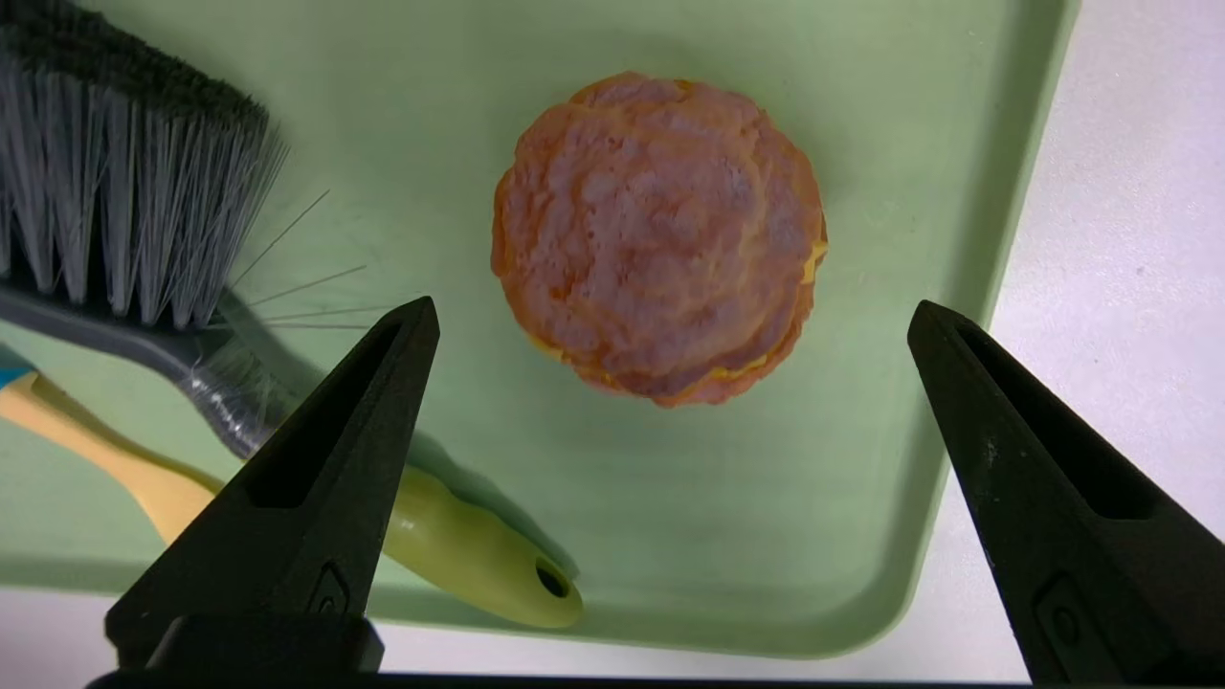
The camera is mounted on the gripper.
Q: For a two-finger grasp, how wide is the round pinkish-brown bun at (661, 245)?
1) 43 millimeters 2) 28 millimeters 3) 66 millimeters 4) 18 millimeters
A: 3)
